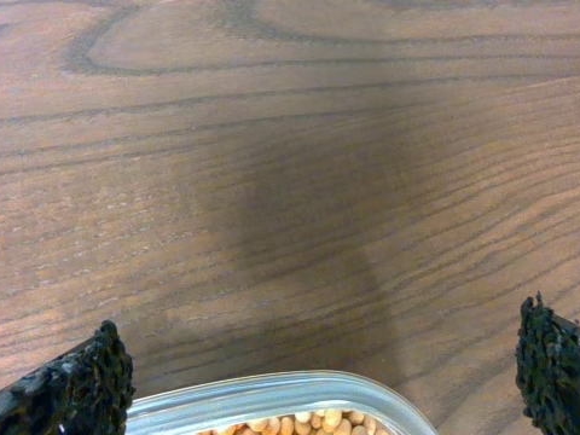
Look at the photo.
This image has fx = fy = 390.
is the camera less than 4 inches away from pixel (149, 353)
No.
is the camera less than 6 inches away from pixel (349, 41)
No.
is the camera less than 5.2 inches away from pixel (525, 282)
No.
